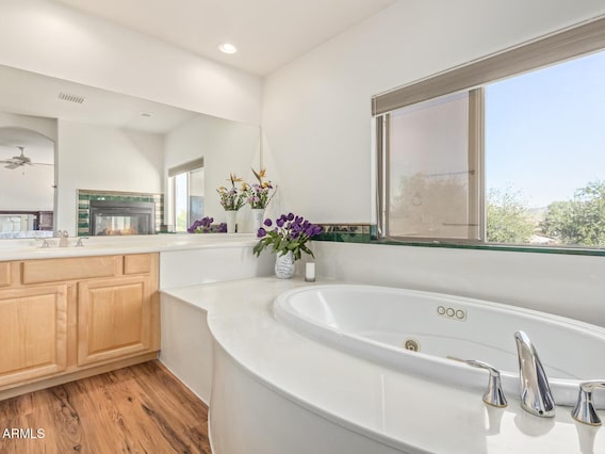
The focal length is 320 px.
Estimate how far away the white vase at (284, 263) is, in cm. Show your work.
Edges: (289, 251), (289, 278)
Actual span ~ 22.0 cm
Span in the image = 278 - 251 = 27 px
Distance from the camera = focal length * actual span / span in the image = 320 * 22.0 / 27 = 260.7 cm
